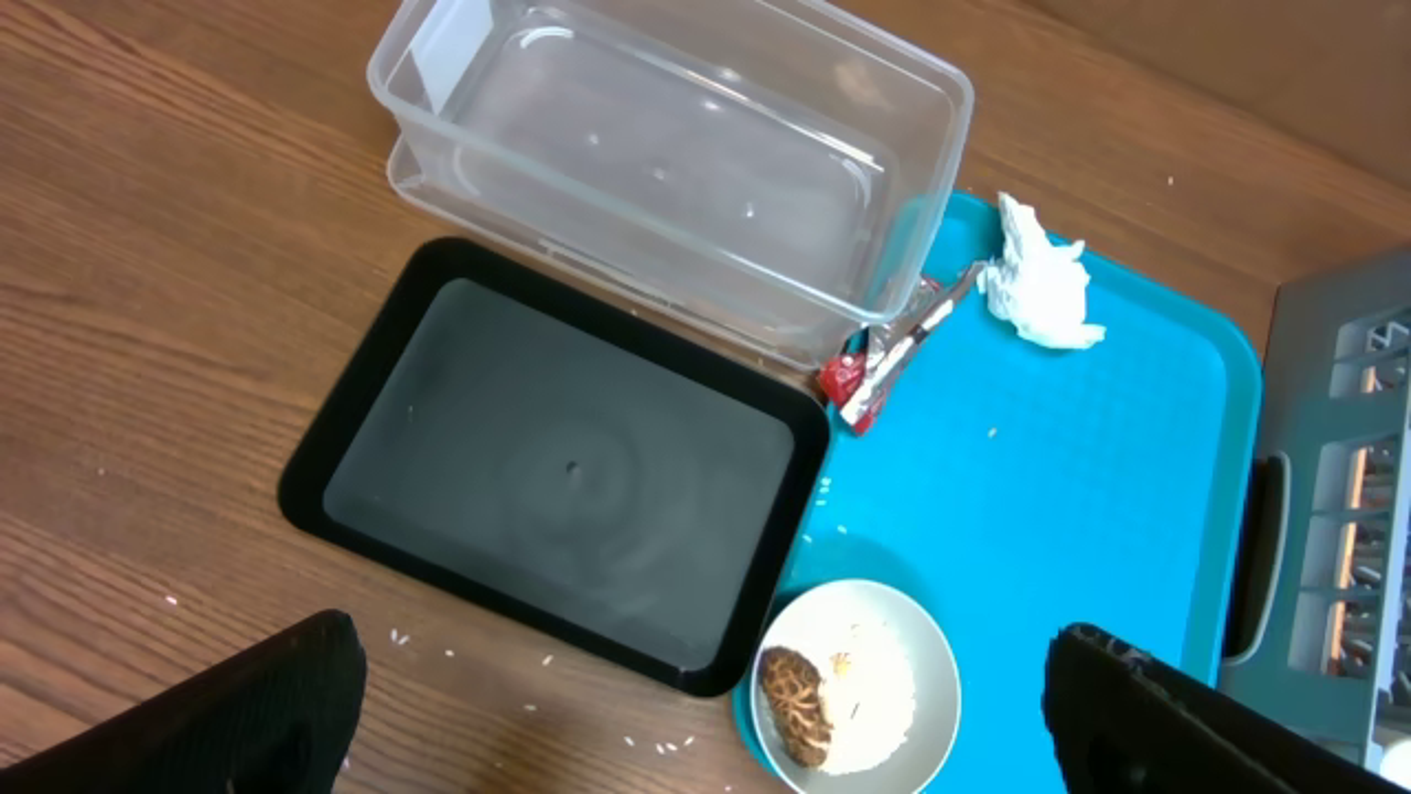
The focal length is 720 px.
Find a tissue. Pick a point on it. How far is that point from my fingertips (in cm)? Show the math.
Where the fingertips would meet: pixel (699, 653), depth: about 9.5 cm
Tissue: pixel (1030, 283), depth: about 48.7 cm
Forward = object depth - fingertip depth = 48.7 - 9.5 = 39.2 cm
Right of the fingertips: about 22.2 cm
Down from the fingertips: about -11.3 cm
Straight-line distance = sqrt(forward^2 + right^2 + down^2) = sqrt(39.2^2 + 22.2^2 + (-11.3)^2) = 46.4 cm
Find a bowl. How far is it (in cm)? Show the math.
Location: (854, 603)
Opposite edges: (750, 687), (957, 687)
Apparent span = 957 - 750 = 207 px
Real span: about 12.2 cm
Distance from the camera = focal length * real span / apparent span = 720 * 12.2 / 207 = 42.4 cm
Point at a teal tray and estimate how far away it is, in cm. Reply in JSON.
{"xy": [1030, 497], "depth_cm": 48.6}
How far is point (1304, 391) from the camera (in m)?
0.51
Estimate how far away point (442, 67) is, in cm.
42.1
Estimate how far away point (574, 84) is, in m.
0.49
